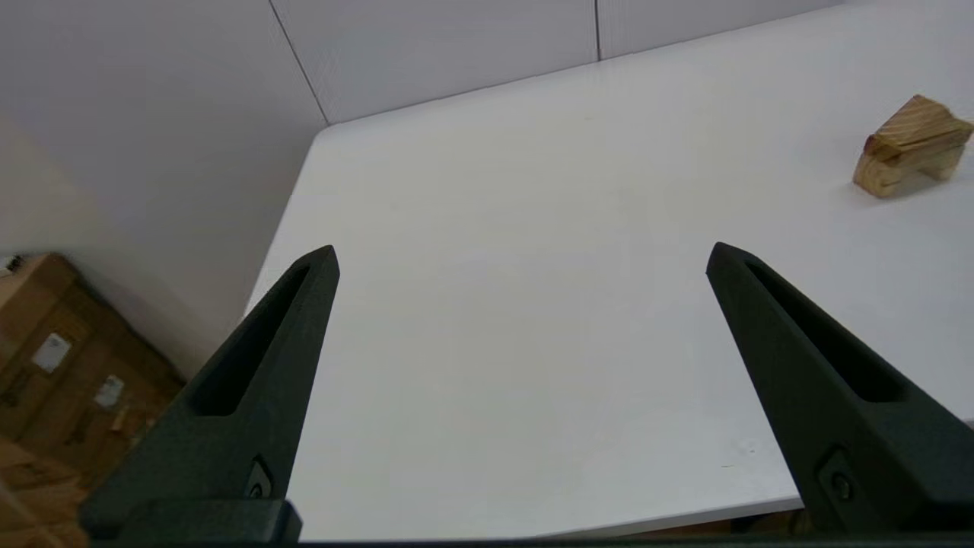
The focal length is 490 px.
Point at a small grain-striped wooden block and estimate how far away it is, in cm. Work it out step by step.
Pixel: (918, 141)
Edges: (883, 196), (943, 105)
Apparent span = sqrt((943 - 883)^2 + (196 - 105)^2) = 109 px
Actual span ≈ 8.0 cm
Distance from the camera = focal length * actual span / apparent span = 490 * 8.0 / 109 = 36.0 cm
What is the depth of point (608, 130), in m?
0.55
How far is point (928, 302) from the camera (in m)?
0.32
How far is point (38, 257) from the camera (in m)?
0.88
